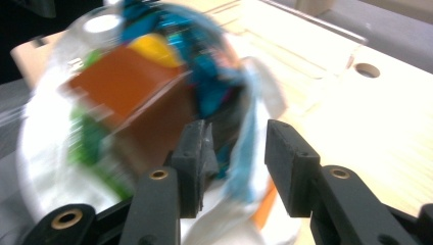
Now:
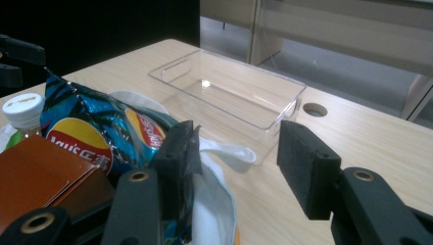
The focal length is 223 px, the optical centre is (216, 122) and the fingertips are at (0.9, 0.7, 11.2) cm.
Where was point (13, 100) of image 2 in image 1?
[95, 20]
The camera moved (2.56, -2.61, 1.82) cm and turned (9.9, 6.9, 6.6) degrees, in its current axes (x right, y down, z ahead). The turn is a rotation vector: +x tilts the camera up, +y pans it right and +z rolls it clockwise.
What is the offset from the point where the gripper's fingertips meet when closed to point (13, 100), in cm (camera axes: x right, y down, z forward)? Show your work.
In image 1: (95, 20)
Lens distortion: small
Without the rotation = (95, 20) rotated by (-9.9, -6.9, -6.6) degrees = (57, 74)
Disparity in x = 57 - 13 = 44 px
Pixels from centre = 57 - 216 = -159 px
Depth = (focal length × move right - pixels from centre × move ahead) / disparity = (223 × 2.56 - (-159) × 1.82) / 44 = (570.88 - (-289.38)) / 44 = 860.26 / 44 = 19.6 cm
Right of the camera ≈ -18.0 cm
Down from the camera ≈ -2.0 cm
Offset = (right, down, depth) - fingertips = (-18.0, -2.0, 19.6) - (0.9, 0.7, 11.2) = (-18.9, -2.7, 8.4) cm
Is that point where the fingertips would close? no
